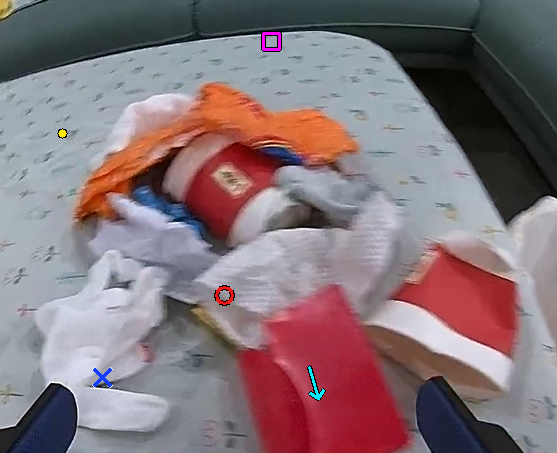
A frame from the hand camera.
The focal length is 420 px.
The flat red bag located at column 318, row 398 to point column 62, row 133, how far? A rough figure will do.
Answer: approximately 38 cm
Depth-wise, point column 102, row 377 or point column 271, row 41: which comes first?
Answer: point column 102, row 377
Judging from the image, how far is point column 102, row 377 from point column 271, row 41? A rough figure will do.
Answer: approximately 45 cm
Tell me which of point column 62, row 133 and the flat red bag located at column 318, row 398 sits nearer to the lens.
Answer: the flat red bag located at column 318, row 398
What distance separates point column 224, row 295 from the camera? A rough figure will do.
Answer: approximately 22 cm
